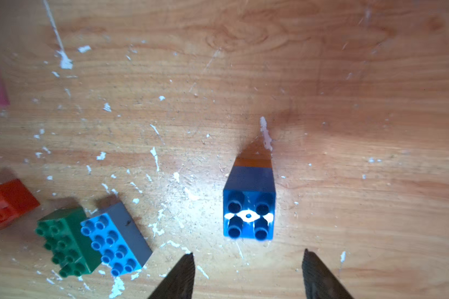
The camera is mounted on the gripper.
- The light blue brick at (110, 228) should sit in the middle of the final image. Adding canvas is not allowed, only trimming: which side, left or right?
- Right.
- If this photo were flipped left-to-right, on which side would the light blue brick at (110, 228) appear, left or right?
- Right.
